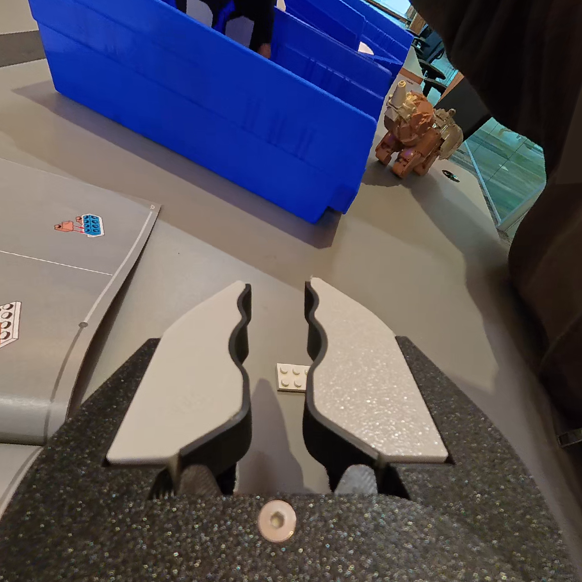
**Question:** How much distance separates the camera from pixel 521,354, in centimetres?
**Answer:** approx. 29.6 centimeters

**Question:** Answer this for the image: pixel 292,205 closer to the camera than pixel 424,43? Return a boolean.
**Answer:** true

**Question:** Relative to the camera, is pixel 289,530 nearer than pixel 407,190? Return a boolean.
**Answer:** true

